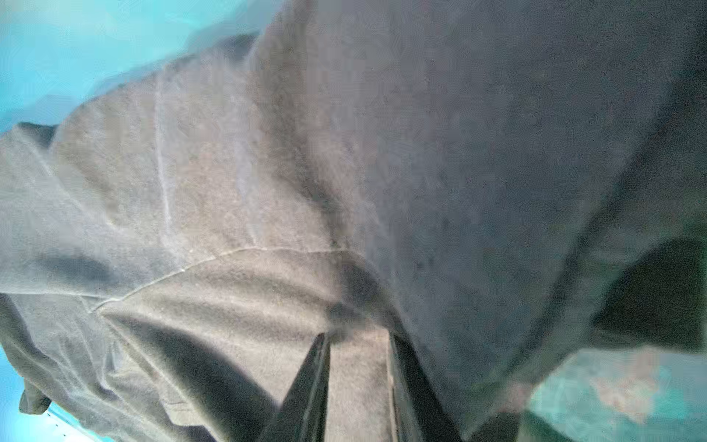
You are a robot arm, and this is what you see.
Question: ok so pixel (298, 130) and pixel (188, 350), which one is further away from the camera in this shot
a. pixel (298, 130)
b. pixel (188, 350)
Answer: b.

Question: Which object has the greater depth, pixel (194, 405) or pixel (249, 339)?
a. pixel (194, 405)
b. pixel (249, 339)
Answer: a.

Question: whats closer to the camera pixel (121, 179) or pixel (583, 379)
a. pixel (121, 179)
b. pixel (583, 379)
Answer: b.

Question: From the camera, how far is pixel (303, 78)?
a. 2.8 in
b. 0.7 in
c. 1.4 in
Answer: a.

